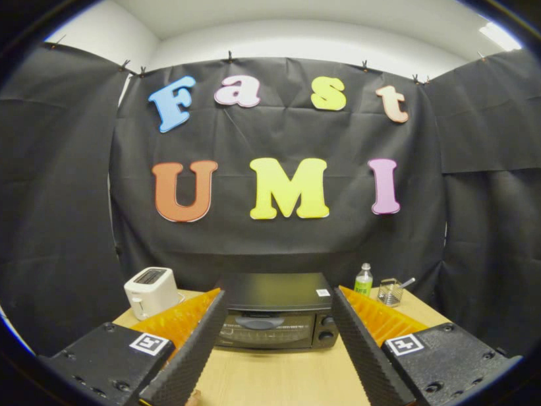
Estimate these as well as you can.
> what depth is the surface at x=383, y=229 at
The z-distance from the camera to the surface at x=383, y=229 is 0.845 m.
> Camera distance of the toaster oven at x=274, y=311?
The depth of the toaster oven at x=274, y=311 is 0.381 m.
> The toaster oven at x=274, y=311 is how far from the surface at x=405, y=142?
A string stretched from the surface at x=405, y=142 to the toaster oven at x=274, y=311 would measure 1.001 m.
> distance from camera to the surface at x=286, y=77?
From the lens, the surface at x=286, y=77 is about 0.885 m away.
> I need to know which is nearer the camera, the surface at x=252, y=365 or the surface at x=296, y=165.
In the comparison between the surface at x=252, y=365 and the surface at x=296, y=165, the closer to the camera is the surface at x=252, y=365.
